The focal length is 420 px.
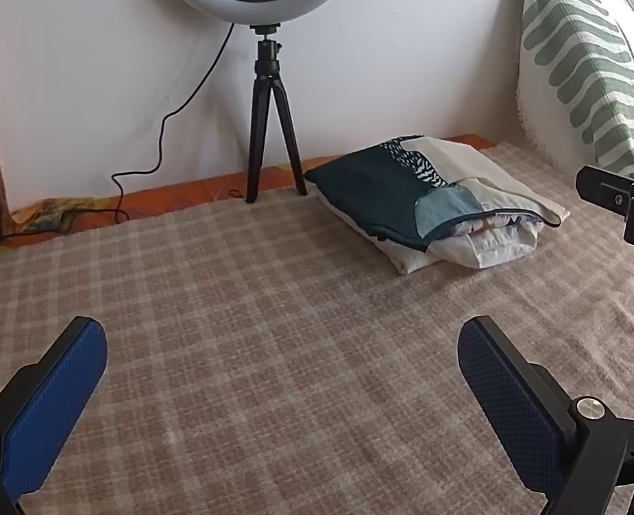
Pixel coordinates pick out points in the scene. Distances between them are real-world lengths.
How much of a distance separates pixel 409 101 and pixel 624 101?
0.449 meters

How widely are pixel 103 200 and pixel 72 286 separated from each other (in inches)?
7.03

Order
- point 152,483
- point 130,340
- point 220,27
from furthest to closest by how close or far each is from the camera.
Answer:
point 220,27
point 130,340
point 152,483

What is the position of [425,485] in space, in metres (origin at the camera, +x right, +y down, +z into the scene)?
(0.075, 0.156, 0.250)

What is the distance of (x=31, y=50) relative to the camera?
1.201 ft

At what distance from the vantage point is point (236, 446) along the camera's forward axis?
0.269m

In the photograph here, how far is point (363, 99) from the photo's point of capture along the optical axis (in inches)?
25.43

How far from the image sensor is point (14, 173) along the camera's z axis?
0.438 metres

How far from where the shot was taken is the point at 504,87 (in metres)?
0.793

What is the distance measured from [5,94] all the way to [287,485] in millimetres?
507

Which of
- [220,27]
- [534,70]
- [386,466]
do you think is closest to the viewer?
[386,466]

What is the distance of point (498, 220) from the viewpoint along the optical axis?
0.429m

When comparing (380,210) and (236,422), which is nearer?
(236,422)

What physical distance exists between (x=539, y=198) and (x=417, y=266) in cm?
20.7

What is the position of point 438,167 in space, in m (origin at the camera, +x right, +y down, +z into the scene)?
(0.150, -0.106, 0.493)

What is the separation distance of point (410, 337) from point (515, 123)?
0.695 metres

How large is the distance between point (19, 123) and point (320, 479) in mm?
504

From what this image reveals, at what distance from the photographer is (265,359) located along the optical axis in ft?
1.093

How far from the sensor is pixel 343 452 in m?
0.271

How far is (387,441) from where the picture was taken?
278 mm

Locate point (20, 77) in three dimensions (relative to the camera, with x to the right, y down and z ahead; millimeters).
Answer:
(-352, -204, 377)

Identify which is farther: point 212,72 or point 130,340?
point 212,72

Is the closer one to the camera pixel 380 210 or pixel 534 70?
pixel 380 210
